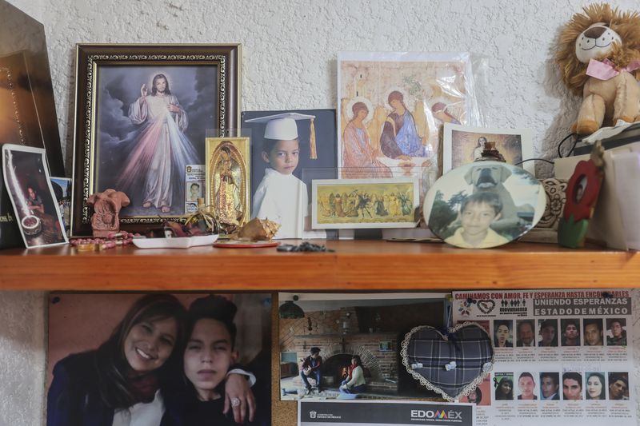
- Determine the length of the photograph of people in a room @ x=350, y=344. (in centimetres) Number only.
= 22.4
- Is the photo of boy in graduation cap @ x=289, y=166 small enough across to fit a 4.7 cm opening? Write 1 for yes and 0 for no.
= 0
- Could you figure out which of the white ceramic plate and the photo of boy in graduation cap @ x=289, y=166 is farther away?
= photo of boy in graduation cap
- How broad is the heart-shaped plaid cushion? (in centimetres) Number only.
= 12.2
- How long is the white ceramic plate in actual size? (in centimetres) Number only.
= 9.8
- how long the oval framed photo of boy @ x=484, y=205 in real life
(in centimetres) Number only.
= 13.6
